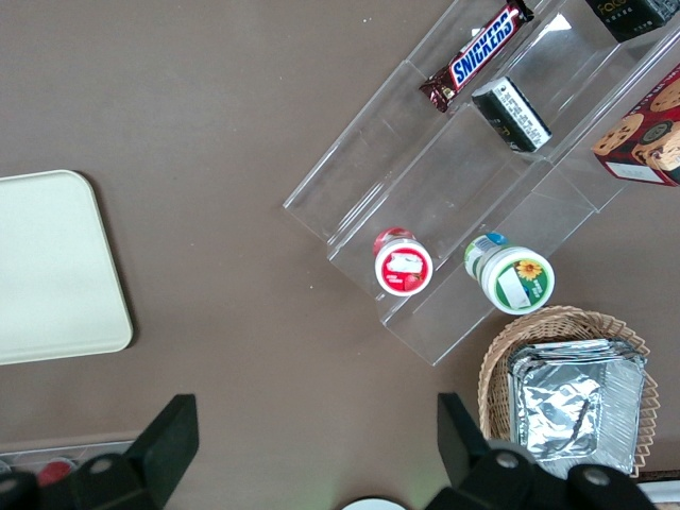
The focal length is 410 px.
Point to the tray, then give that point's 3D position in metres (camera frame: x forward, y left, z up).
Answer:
(56,269), at (0.577, 0.410, -0.020)

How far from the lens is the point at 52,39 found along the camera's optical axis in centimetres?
50.2

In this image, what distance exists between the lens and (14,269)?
57.9cm

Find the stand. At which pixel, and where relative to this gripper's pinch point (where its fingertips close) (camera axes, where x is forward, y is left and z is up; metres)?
(457, 159), offset (0.294, -0.133, 0.158)

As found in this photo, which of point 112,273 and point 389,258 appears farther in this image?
point 112,273

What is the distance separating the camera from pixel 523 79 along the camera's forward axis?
0.488 metres

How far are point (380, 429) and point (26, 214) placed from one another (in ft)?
1.966

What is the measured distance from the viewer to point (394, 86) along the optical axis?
20.01 inches

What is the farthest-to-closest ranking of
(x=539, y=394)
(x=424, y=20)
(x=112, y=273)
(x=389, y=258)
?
(x=112, y=273), (x=539, y=394), (x=424, y=20), (x=389, y=258)

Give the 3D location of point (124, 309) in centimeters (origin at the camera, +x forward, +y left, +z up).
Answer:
(58.7, 31.8, -7.8)

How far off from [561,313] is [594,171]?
0.699ft

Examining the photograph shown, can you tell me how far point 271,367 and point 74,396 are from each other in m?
0.316

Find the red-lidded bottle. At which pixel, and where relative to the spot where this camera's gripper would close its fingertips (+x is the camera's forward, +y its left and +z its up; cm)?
(403, 262), offset (23.3, -6.5, 4.6)

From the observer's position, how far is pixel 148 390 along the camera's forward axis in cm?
62.6

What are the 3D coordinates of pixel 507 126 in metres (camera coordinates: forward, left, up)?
(0.391, -0.156, 0.123)

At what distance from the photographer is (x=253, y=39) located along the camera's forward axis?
1.634 ft

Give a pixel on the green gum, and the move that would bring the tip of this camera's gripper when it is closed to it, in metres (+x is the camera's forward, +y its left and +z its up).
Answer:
(512, 276), offset (0.169, -0.143, 0.036)

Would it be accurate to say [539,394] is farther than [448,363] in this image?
No

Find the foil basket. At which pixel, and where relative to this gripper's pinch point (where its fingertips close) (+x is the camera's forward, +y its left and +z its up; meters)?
(568, 398), offset (0.373, -0.301, -0.134)

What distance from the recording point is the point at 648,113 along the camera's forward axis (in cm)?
34.1

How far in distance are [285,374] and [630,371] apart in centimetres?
46.7

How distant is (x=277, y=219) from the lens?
0.554 meters
